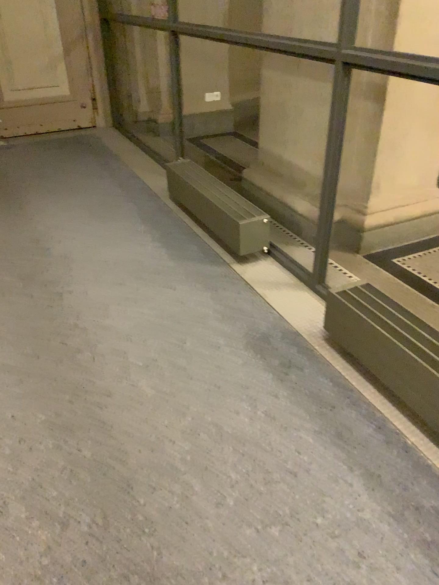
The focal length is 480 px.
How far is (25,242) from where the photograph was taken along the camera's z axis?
3.15m

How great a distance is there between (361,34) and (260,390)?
6.20 ft

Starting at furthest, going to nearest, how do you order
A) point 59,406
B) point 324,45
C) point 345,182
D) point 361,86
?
point 345,182 > point 361,86 > point 324,45 > point 59,406

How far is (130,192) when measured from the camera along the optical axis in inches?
153

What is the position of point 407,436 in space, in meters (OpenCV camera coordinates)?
(0.67, 0.54, 1.73)

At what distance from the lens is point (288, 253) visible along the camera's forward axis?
298 cm

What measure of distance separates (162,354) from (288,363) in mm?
557

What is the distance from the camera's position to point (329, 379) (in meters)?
2.00

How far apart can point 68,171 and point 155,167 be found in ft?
2.58

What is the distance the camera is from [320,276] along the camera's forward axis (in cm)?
264

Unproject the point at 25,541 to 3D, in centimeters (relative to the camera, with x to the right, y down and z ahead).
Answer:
(-57, 76, 144)

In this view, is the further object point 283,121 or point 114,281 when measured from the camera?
point 283,121

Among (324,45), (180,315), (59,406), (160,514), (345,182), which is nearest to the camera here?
(160,514)

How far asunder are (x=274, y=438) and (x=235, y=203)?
1.58 meters

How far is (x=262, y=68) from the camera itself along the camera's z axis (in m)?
3.16

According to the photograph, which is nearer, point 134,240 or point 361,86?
point 361,86

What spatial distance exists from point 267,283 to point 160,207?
132 cm

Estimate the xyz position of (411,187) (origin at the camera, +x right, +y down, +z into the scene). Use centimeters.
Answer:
(123, -63, 308)

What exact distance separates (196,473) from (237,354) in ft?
2.10

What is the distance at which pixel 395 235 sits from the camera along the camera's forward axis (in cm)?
308

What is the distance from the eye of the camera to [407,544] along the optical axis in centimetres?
141

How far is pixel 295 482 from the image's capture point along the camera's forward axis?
1.59 meters
